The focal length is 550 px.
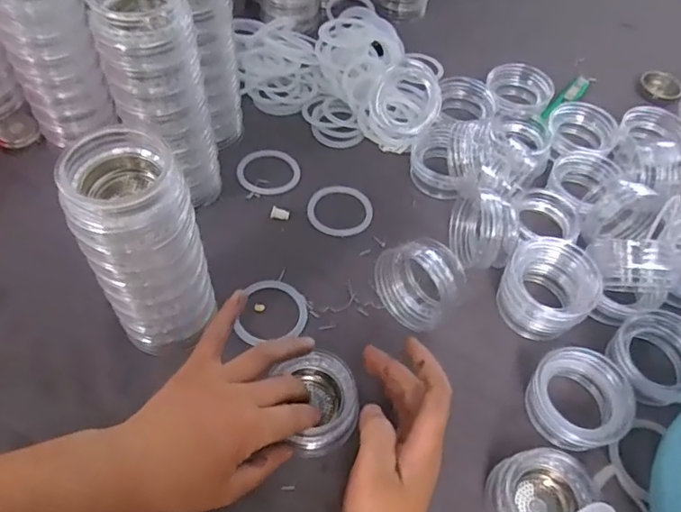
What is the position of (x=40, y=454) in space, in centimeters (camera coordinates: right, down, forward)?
(-15.4, 10.2, 28.4)

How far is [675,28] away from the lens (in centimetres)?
120.0

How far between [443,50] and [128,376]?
651 mm

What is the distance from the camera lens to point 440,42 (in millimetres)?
817

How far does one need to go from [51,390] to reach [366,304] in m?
0.243

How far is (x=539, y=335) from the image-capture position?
446mm

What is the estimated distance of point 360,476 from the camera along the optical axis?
305mm

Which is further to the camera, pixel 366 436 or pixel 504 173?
pixel 504 173

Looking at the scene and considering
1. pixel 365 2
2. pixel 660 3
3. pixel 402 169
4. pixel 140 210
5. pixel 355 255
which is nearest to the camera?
pixel 140 210

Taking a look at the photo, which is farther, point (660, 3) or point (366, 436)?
point (660, 3)

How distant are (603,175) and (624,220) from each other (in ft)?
0.160

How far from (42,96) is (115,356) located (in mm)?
241

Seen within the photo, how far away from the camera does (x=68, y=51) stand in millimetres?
450

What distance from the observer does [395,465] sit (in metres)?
0.311

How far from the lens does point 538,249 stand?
439mm

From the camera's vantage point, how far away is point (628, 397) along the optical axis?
0.384 meters

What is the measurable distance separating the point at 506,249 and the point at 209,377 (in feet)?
0.853

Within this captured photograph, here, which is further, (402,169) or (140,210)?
(402,169)

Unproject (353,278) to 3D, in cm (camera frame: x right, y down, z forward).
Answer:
(1.1, 1.9, 46.5)

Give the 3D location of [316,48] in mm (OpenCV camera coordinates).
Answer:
(-26, -224, 597)

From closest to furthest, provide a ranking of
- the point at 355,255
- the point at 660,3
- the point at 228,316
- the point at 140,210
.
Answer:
the point at 140,210 → the point at 228,316 → the point at 355,255 → the point at 660,3

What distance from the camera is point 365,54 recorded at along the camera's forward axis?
0.594 metres

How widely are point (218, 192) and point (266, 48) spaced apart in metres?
0.198
